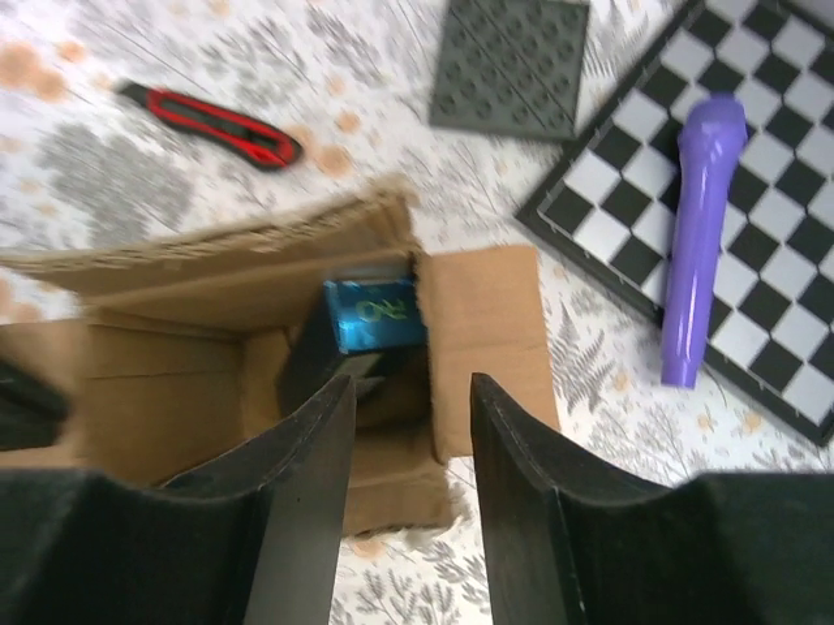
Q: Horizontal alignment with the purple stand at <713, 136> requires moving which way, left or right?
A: right
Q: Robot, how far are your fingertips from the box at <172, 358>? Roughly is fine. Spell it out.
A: twenty-one centimetres
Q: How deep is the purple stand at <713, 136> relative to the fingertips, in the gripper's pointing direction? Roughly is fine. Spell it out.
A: twenty-eight centimetres
